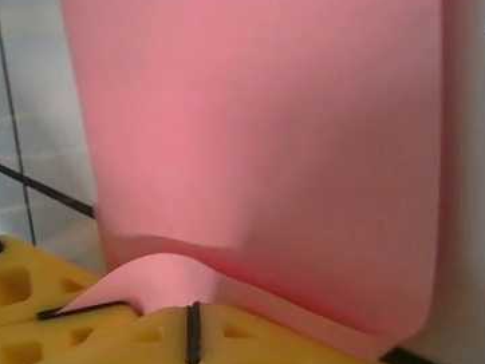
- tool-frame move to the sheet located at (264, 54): right 1.1 cm, up 4.6 cm and forward 1.5 cm
